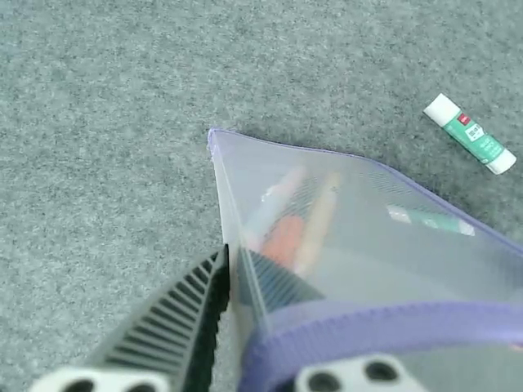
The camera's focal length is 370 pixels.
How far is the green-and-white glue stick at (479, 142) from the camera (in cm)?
29.7
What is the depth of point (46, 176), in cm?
30.2
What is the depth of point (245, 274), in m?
0.12
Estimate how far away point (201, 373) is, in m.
0.09
